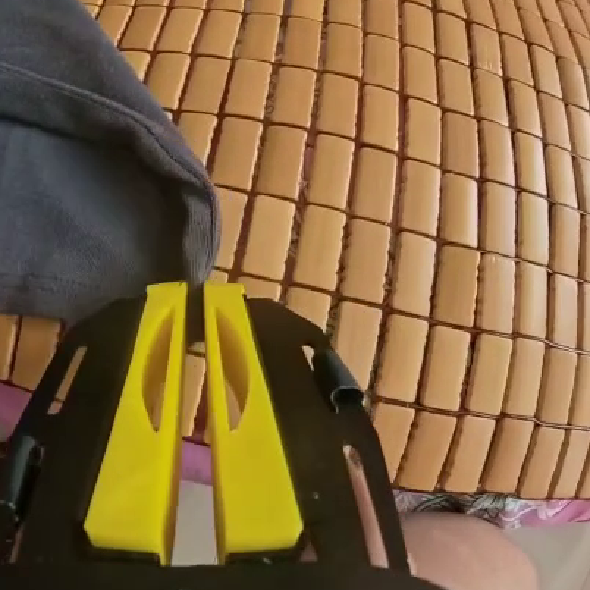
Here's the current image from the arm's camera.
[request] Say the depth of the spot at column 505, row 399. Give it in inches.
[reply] ~7.9 in
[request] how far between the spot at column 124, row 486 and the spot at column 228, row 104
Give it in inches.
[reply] ~7.6 in
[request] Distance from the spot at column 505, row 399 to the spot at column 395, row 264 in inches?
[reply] ~3.6 in
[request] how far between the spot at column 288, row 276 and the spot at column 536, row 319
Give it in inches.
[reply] ~5.4 in
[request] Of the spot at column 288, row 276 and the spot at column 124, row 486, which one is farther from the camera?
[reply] The spot at column 288, row 276
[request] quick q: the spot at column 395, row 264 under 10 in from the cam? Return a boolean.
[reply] True
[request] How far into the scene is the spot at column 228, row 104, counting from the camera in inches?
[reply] ~7.9 in
